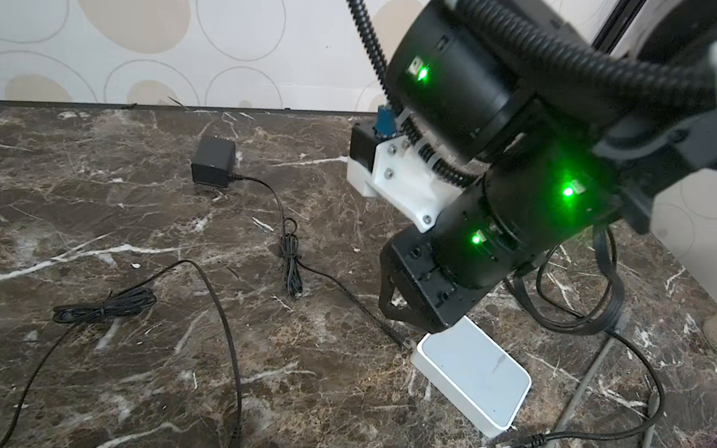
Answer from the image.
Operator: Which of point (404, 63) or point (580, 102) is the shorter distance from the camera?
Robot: point (580, 102)
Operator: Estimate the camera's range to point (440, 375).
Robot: 322 millimeters
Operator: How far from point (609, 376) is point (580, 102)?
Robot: 376 millimeters
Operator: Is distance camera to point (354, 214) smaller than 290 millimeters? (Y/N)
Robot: N
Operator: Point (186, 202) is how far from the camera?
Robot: 415 millimeters
